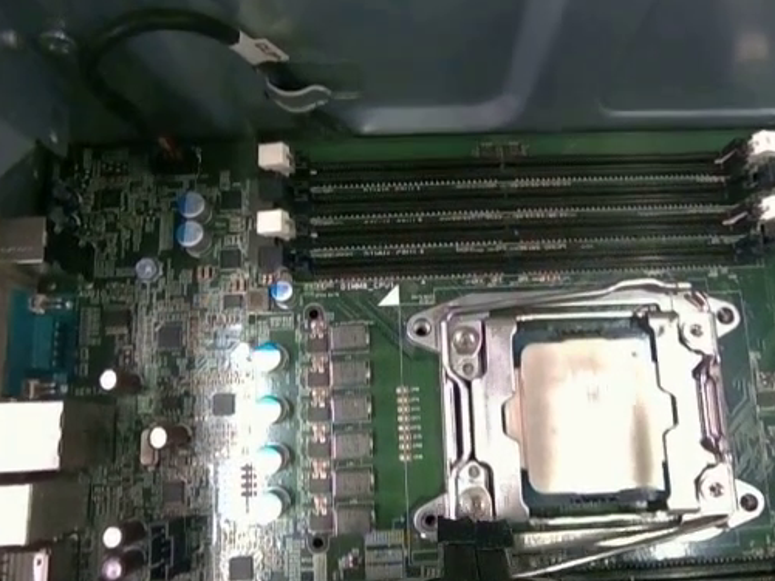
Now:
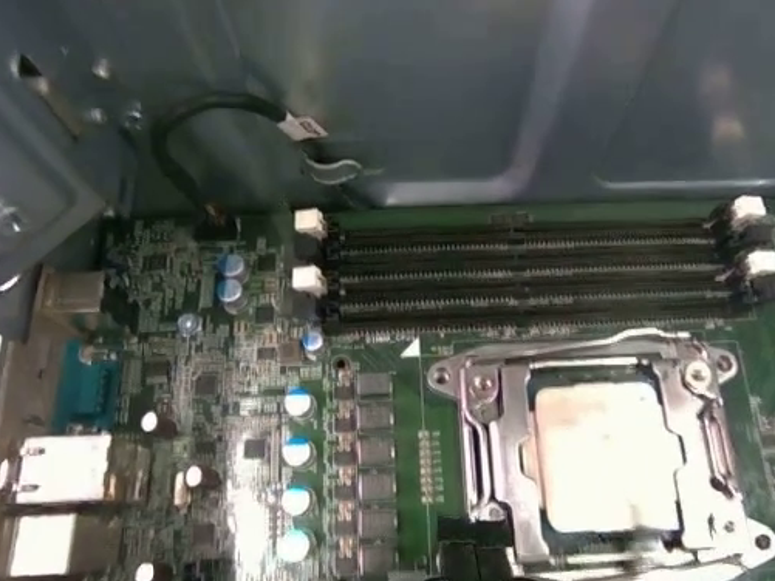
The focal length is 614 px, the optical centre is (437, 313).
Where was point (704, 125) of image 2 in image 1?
[726, 50]
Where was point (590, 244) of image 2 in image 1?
[588, 181]
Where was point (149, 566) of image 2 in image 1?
[115, 530]
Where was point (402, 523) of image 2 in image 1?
[379, 482]
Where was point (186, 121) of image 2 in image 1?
[120, 43]
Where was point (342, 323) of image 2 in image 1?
[314, 270]
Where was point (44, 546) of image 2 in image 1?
[0, 516]
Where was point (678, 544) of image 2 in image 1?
[662, 506]
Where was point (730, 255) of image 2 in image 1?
[742, 197]
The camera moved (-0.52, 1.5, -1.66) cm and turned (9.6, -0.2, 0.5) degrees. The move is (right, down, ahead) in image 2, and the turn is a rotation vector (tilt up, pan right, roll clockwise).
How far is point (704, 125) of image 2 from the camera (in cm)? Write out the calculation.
Match in image 1: (726, 50)
Lens distortion: small
Without the rotation = (726, 50) rotated by (-9.6, 0.2, -0.5) degrees = (711, 162)
Disparity in y = 162 - 125 = 37 px
Pixels from centre = 162 - 313 = -151 px
Depth = (focal length * move down - pixels from centre * move ahead) / disparity = (614 * 1.5 - (-151) * (-1.66)) / 37 = (921 - 250.66) / 37 = 670.34 / 37 = 18.1 cm
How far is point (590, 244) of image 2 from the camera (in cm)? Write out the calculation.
Match in image 1: (588, 181)
Lens distortion: small
Without the rotation = (588, 181) rotated by (-9.6, 0.2, -0.5) degrees = (586, 284)
Disparity in y = 284 - 244 = 40 px
Pixels from centre = 284 - 313 = -29 px
Depth = (focal length * move down - pixels from centre * move ahead) / disparity = (614 * 1.5 - (-29) * (-1.66)) / 40 = (921 - 48.14) / 40 = 872.86 / 40 = 21.8 cm
